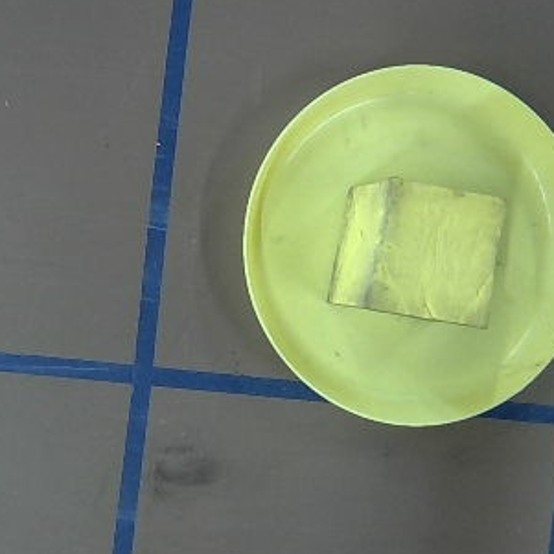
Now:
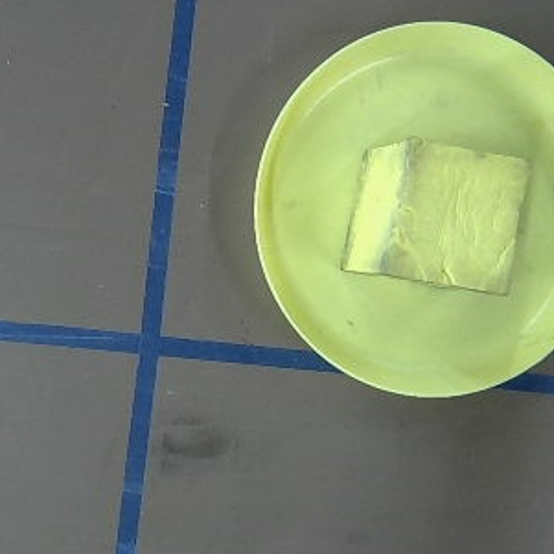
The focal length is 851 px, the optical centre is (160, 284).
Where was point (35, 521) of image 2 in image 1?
[31, 548]
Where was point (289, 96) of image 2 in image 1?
[277, 136]
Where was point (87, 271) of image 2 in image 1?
[82, 304]
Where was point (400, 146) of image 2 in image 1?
[382, 185]
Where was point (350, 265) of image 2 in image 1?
[337, 298]
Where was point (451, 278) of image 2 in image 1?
[432, 312]
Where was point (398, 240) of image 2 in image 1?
[381, 275]
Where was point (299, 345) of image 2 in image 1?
[287, 375]
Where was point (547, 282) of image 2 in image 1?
[527, 314]
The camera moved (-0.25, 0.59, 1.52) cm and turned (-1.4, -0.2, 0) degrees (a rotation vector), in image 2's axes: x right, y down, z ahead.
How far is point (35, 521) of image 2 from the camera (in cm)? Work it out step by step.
In image 1: (31, 548)
Lens distortion: small
Corrected for the turn = (31, 548) rotated by (1.4, 0.2, 0) degrees = (35, 525)
Parallax in y = 525 − 521 = 4 px, too small to triangulate
Depth ≈ 42.4 cm
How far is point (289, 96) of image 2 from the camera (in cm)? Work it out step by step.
In image 1: (277, 136)
Lens distortion: small
Corrected for the turn = (277, 136) rotated by (1.4, 0.2, 0) degrees = (281, 114)
Parallax in y = 114 − 96 = 18 px
Pixels from centre = 114 − 284 = -170 px
Depth = (focal length × move down − pixels from centre × move ahead) / parallax = (851 × 0.59 − (-170) × 1.52) / 18 = (502.09 − (-258.4)) / 18 = 760.49 / 18 = 42.2 cm
